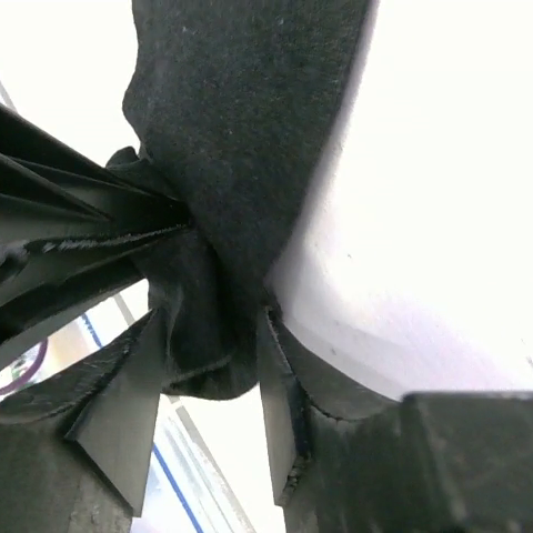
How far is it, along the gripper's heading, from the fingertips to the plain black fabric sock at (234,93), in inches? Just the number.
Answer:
1.7
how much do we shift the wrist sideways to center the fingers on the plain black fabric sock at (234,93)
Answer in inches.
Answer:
right: 0.3
